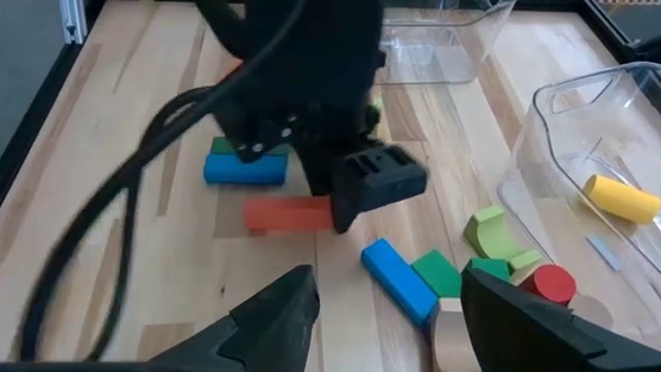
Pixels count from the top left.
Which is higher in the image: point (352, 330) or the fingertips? the fingertips
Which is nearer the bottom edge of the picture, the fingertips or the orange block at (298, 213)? the fingertips
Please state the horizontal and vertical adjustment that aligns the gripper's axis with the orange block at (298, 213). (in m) 0.060 m to the left, 0.059 m down
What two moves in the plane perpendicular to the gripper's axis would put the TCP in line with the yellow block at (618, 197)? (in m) 0.240 m to the right, 0.055 m down
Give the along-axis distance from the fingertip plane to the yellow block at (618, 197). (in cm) 25.0 cm
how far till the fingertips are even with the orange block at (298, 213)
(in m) 0.217 m
